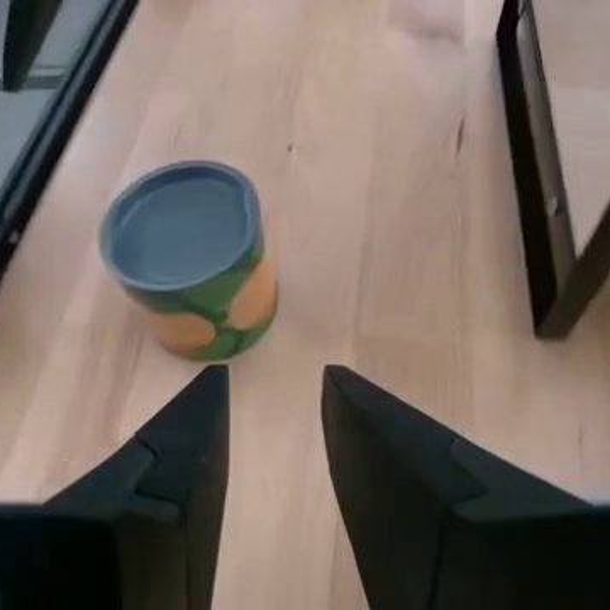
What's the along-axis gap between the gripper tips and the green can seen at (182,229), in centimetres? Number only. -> 12
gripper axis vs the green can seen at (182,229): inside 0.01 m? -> No.
